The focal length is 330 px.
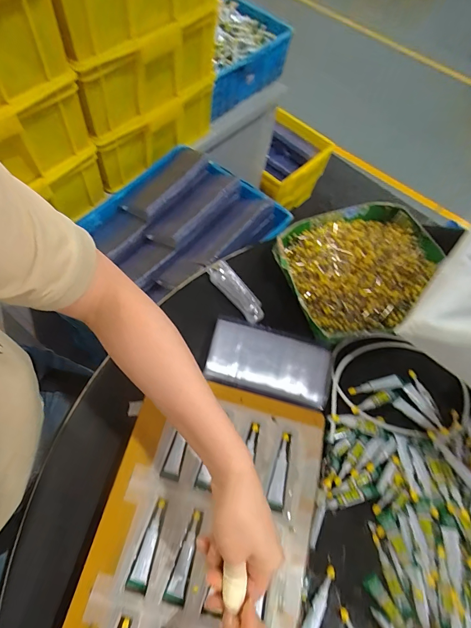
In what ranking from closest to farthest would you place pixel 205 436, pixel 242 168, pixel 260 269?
pixel 205 436 → pixel 260 269 → pixel 242 168

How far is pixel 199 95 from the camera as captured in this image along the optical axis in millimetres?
818

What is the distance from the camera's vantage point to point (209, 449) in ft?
0.879

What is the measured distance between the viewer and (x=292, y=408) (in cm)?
41.7

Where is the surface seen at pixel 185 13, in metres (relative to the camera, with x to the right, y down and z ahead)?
(-0.096, -0.538, 0.653)

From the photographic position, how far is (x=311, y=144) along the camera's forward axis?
4.768ft

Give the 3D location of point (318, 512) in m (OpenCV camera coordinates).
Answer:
(0.097, 0.238, 0.378)

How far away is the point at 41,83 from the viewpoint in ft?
1.817

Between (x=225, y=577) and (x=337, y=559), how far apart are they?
18.6 centimetres

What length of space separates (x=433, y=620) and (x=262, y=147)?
1266mm

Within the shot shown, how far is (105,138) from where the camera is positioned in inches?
28.03

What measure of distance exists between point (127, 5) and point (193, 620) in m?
0.871

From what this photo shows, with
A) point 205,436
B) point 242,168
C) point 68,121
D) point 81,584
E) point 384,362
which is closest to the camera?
point 205,436

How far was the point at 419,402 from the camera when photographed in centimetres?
47.3

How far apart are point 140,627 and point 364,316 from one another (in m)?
0.466

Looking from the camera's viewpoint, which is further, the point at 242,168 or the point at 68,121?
the point at 242,168

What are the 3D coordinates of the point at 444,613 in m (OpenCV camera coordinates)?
(0.228, 0.331, 0.350)

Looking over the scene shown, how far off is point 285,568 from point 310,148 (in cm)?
148.7

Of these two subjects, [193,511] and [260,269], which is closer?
[193,511]

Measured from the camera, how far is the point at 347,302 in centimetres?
50.2

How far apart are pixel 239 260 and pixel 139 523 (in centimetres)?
40.8

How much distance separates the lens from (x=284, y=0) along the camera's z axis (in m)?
1.834

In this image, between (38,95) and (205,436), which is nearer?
(205,436)
